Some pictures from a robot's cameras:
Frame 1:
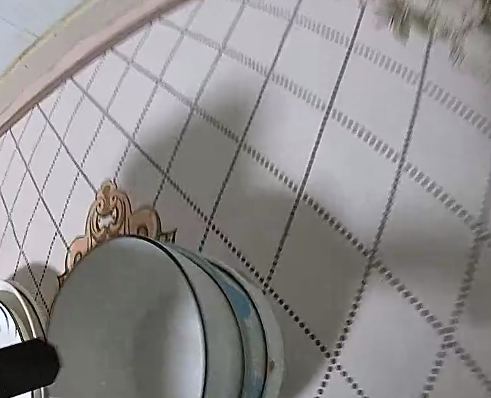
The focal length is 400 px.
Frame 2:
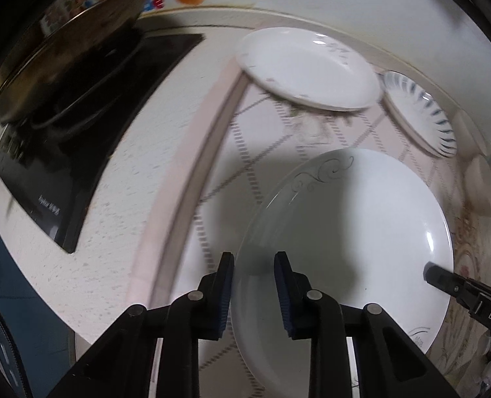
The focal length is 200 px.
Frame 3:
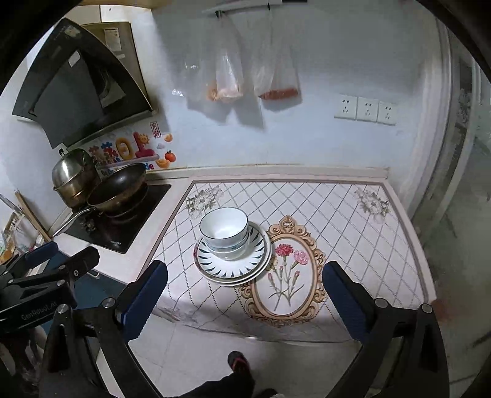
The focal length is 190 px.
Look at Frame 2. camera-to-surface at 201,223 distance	0.188 metres
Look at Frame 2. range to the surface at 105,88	0.188 metres
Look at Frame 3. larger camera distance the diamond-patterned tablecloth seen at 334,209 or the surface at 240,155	The surface at 240,155
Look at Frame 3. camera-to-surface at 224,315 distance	0.402 metres
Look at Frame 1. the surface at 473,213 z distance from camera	0.201 metres
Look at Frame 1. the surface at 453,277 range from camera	0.194 metres
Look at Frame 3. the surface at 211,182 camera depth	0.817 metres
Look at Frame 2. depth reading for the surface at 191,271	0.174 metres
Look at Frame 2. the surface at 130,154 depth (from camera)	0.211 metres
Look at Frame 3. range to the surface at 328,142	0.660 metres
